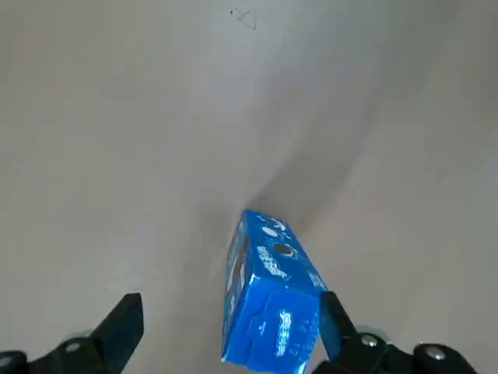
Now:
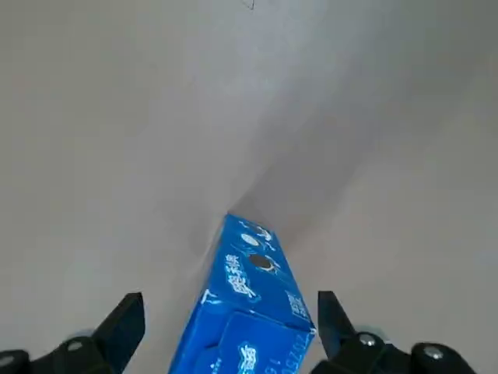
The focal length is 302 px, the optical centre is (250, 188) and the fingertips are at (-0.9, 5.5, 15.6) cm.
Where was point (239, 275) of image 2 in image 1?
[271, 261]
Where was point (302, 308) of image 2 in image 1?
[320, 282]
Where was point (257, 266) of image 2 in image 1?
[281, 253]
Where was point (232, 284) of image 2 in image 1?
[268, 269]
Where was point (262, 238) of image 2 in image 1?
[278, 228]
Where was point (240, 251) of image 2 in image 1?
[266, 242]
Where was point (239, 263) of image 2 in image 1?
[268, 252]
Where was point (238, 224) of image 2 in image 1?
[257, 219]
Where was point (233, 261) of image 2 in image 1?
[263, 251]
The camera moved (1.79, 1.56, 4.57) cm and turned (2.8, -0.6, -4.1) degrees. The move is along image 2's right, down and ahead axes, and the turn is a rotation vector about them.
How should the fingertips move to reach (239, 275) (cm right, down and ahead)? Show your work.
Match in image 1: (271, 261)
Lens distortion: small
With the camera's turn undone = (271, 261) rotated by (-2.8, 0.6, 4.1) degrees = (269, 278)
Shift in x = 269 - 239 = 30 px
Pixels from centre = 269 - 250 = 19 px
Depth = (focal length · move right - pixels from centre · move ahead) / shift = (302 · 1.79 - 19 · 4.57) / 30 = (540.58 - 86.83) / 30 = 453.75 / 30 = 15.1 cm
Right of the camera = (x - centre x) · depth / focal length = (239 - 250) · 15.1 / 302 = -0.5 cm
Down from the camera = (y - centre y) · depth / focal length = (275 - 188) · 15.1 / 302 = 4.4 cm
Offset = (right, down, depth) - fingertips = (-0.5, 4.4, 15.1) - (-0.9, 5.5, 15.6) = (0.4, -1.1, -0.5) cm
Is that point where the fingertips would close? maybe
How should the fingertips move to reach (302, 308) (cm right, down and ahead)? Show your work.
Match in image 1: (320, 282)
Lens distortion: small
With the camera's turn undone = (320, 282) rotated by (-2.8, 0.6, 4.1) degrees = (317, 304)
Shift in x = 317 - 302 = 15 px
Pixels from centre = 317 - 250 = 67 px
Depth = (focal length · move right - pixels from centre · move ahead) / shift = (302 · 1.79 - 67 · 4.57) / 15 = (540.58 - 306.19) / 15 = 234.39 / 15 = 15.6 cm
Right of the camera = (x - centre x) · depth / focal length = (302 - 250) · 15.6 / 302 = 2.7 cm
Down from the camera = (y - centre y) · depth / focal length = (308 - 188) · 15.6 / 302 = 6.2 cm
Offset = (right, down, depth) - fingertips = (2.7, 6.2, 15.6) - (-0.9, 5.5, 15.6) = (3.6, 0.7, 0.0) cm
Is that point where the fingertips would close? maybe
